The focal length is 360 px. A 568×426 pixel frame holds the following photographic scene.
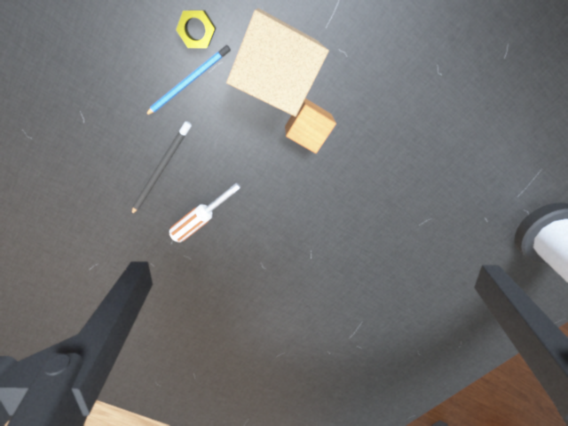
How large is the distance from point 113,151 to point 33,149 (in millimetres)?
92

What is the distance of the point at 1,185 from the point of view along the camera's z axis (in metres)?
0.45

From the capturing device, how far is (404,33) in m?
0.37

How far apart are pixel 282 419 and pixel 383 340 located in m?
0.28

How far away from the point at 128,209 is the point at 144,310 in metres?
0.18

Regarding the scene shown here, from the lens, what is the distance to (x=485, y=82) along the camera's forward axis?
1.316 ft

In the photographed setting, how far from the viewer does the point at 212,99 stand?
40.2cm

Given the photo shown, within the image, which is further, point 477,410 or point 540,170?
point 477,410

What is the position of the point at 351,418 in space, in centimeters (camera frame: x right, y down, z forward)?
(13.7, 41.5, 72.8)

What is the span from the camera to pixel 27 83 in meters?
0.39

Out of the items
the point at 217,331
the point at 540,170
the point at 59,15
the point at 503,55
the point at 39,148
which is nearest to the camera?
the point at 59,15

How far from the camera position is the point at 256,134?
42.4 centimetres

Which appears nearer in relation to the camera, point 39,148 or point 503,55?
point 503,55

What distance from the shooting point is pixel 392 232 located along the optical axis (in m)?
0.50

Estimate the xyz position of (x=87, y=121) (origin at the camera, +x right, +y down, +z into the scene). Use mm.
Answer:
(-224, -105, 410)

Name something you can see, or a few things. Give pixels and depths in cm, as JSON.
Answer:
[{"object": "nut", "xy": [185, 31], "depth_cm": 35.3}, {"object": "cube", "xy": [310, 126], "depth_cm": 38.1}, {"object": "pencil", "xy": [189, 79], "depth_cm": 38.4}, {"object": "box", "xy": [276, 62], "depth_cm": 29.7}, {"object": "pen", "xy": [161, 165], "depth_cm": 43.1}, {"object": "screwdriver", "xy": [198, 216], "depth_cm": 45.3}]

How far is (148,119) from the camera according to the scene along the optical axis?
1.348 ft

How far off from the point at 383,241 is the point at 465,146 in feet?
0.53
